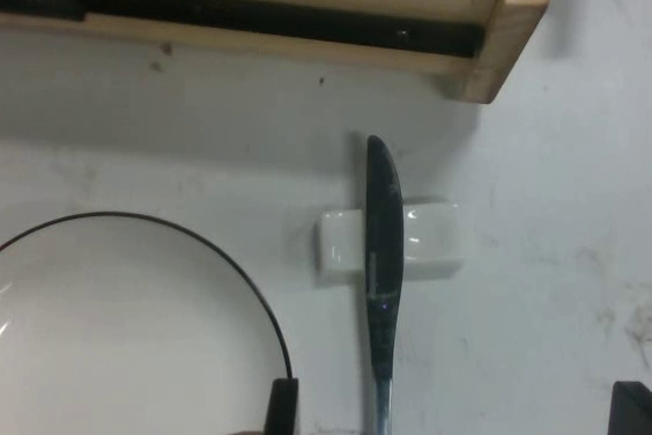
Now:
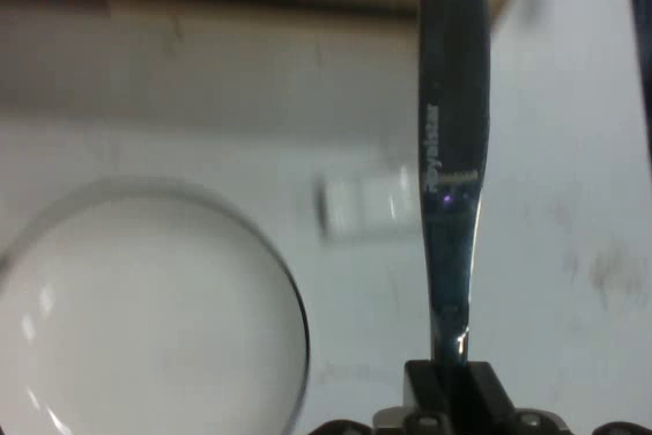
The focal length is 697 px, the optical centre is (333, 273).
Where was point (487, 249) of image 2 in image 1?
[506, 293]
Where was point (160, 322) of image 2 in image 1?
[120, 364]
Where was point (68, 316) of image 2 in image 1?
[15, 354]
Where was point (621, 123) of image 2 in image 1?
out of view
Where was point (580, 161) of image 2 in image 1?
[617, 194]
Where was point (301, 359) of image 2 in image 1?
hidden
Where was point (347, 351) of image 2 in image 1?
[338, 406]
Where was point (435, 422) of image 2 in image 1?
on the gripper
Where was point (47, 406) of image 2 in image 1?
out of view
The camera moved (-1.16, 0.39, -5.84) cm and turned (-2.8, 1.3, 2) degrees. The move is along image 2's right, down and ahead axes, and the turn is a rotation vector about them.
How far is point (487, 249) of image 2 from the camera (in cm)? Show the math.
Match in image 1: (506, 293)
Lens distortion: small
With the camera's turn undone = (506, 293) rotated by (2.8, -1.3, -2) degrees = (489, 253)
Disparity in y = 253 - 249 = 4 px, too small to triangulate
Depth by eye ~ 41.8 cm
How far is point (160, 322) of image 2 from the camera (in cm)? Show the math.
Match in image 1: (120, 364)
Lens distortion: small
With the camera's turn undone = (120, 364) rotated by (2.8, -1.3, -2) degrees = (107, 338)
Disparity in x = 107 - 160 = -53 px
Pixels from centre = 107 - 333 = -226 px
Depth = (focal length * move right - pixels from centre * move ahead) / disparity = (697 * (-1.16) - (-226) * (-5.84)) / (-53) = (-808.52 - 1319.84) / (-53) = -2128.36 / (-53) = 40.2 cm
